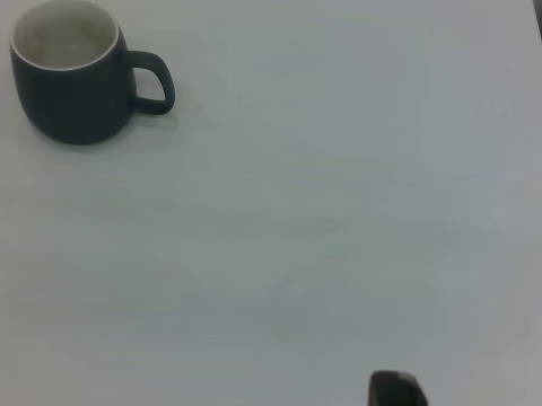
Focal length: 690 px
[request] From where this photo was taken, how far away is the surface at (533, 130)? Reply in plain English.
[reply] The surface at (533, 130) appears at a camera distance of 624 mm.
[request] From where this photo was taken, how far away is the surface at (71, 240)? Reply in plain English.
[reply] The surface at (71, 240) appears at a camera distance of 520 mm.
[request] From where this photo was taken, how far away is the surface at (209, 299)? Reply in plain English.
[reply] The surface at (209, 299) appears at a camera distance of 506 mm.
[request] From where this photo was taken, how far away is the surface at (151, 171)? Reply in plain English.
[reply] The surface at (151, 171) appears at a camera distance of 561 mm.
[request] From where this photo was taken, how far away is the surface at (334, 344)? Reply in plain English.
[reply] The surface at (334, 344) appears at a camera distance of 497 mm.
